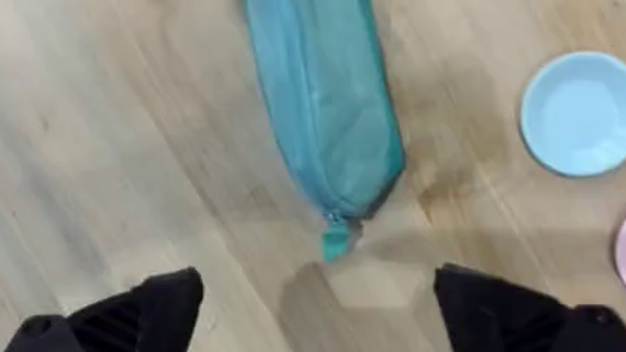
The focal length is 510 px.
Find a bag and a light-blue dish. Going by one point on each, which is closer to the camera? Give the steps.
Bag: at (317, 54), depth ≈ 28.0 cm
Light-blue dish: at (585, 113), depth ≈ 34.1 cm
Compare the depths: 28.0 < 34.1
Closer: bag
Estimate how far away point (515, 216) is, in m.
0.362
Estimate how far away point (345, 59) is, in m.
0.290
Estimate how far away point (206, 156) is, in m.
0.385
